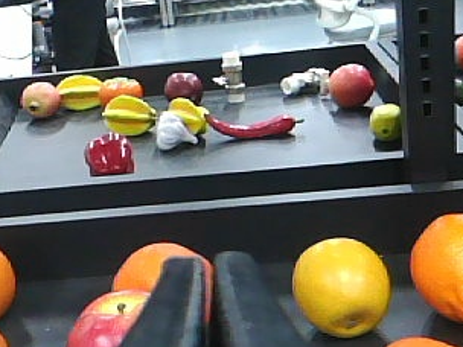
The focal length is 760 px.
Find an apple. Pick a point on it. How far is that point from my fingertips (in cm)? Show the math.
Where the fingertips would meet: at (201, 316), depth ≈ 12.0 cm
Apple: at (349, 84), depth ≈ 129.9 cm
Ahead = object depth - fingertip depth = 129.9 - 12.0 = 117.9 cm
Right of the fingertips ≈ 25.4 cm
Down from the fingertips ≈ -10.3 cm
Total distance = sqrt(ahead^2 + right^2 + down^2) = sqrt(117.9^2 + 25.4^2 + (-10.3)^2) = 121.0 cm
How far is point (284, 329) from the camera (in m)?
0.094
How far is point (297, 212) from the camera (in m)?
0.813
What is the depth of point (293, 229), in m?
0.818
